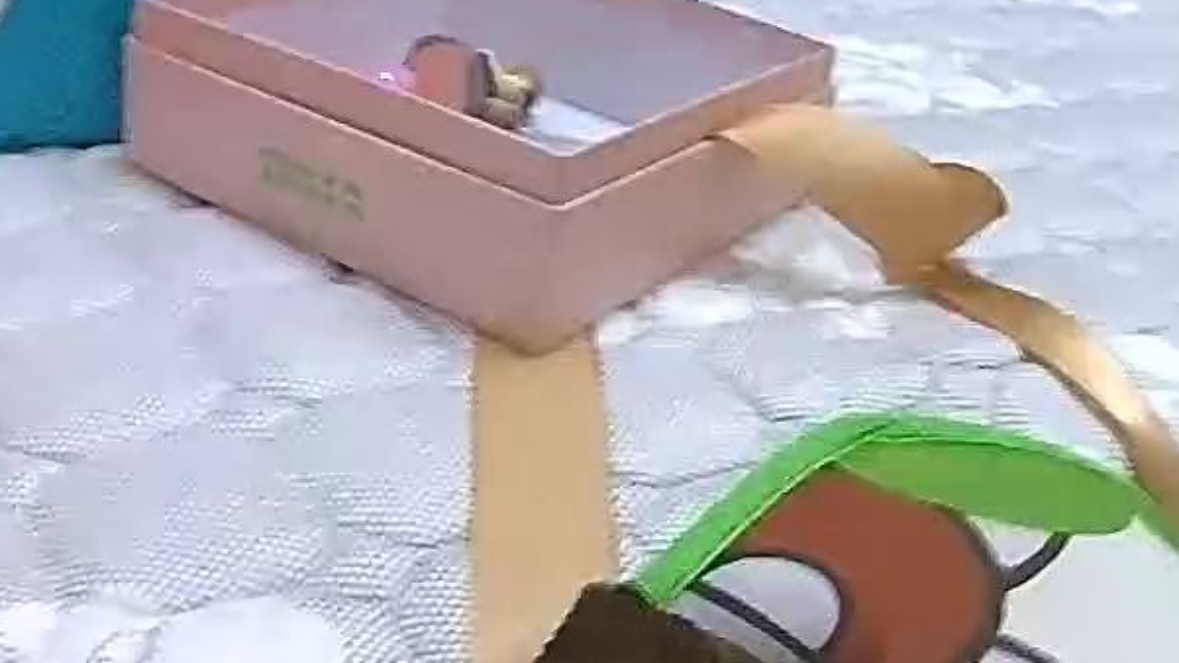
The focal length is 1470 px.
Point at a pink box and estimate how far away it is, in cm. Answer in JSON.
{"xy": [261, 110], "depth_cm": 48.1}
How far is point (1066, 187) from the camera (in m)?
0.65
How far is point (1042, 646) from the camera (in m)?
0.33
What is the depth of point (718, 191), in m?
0.51
